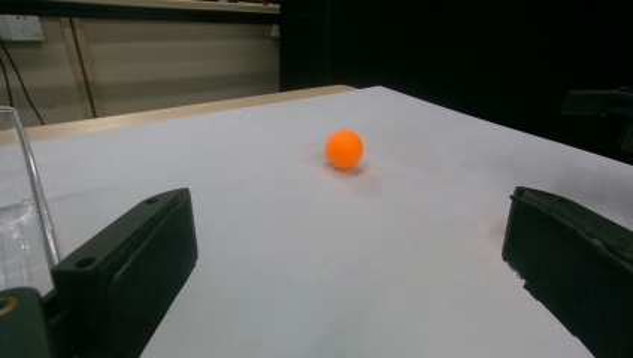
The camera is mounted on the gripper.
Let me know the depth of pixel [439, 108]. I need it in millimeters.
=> Roughly 588 millimeters from the viewpoint.
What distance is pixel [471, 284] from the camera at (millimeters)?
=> 223 millimeters.
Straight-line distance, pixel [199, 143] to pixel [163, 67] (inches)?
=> approx 52 inches
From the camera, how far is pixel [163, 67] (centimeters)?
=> About 145 centimeters.
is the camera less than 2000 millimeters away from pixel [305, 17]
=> Yes.
